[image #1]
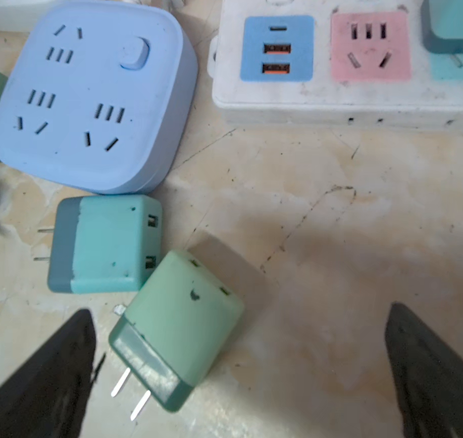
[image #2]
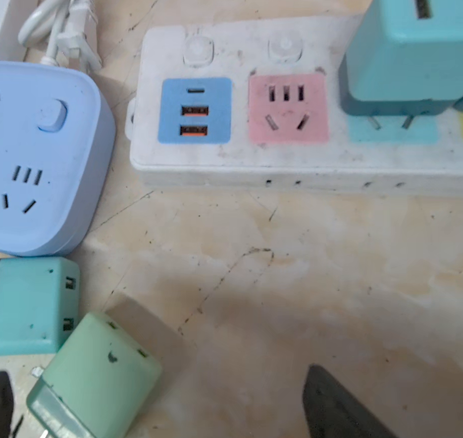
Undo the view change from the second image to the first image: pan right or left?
Right
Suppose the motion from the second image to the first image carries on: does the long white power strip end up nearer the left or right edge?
Right
